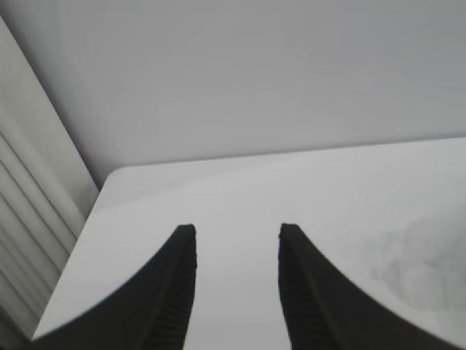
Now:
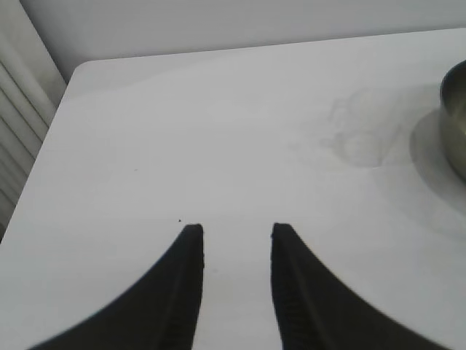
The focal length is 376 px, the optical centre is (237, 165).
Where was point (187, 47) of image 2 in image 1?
[221, 153]
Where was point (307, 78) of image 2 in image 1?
[351, 189]
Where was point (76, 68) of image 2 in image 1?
[110, 173]
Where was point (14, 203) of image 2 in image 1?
[36, 316]
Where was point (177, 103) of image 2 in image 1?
[210, 217]
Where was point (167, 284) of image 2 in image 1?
on the gripper
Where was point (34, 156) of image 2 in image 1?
[60, 269]
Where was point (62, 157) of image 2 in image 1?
[85, 282]
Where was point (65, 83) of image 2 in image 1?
[98, 189]
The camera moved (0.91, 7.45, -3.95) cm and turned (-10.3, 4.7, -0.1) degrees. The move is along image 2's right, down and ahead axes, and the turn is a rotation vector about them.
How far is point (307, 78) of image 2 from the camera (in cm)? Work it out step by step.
In image 1: (351, 189)
Lens distortion: small
Without the rotation = (351, 189) rotated by (10.3, -4.7, 0.1) degrees = (318, 122)
Disparity in y = 122 − 78 = 44 px
Pixels from centre = 122 − 165 = -43 px
Depth = (focal length × move down − pixels from centre × move ahead) ÷ disparity = (376 × 7.45 − (-43) × (-3.95)) ÷ 44 = (2801.2 − 169.85) ÷ 44 = 2631.35 ÷ 44 = 59.8 cm
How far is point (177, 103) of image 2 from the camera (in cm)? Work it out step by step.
In image 1: (210, 217)
Lens distortion: small
Without the rotation = (210, 217) rotated by (10.3, -4.7, 0.1) degrees = (179, 149)
Disparity in y = 149 − 103 = 46 px
Pixels from centre = 149 − 165 = -16 px
Depth = (focal length × move down − pixels from centre × move ahead) ÷ disparity = (376 × 7.45 − (-16) × (-3.95)) ÷ 46 = (2801.2 − 63.2) ÷ 46 = 2738 ÷ 46 = 59.5 cm
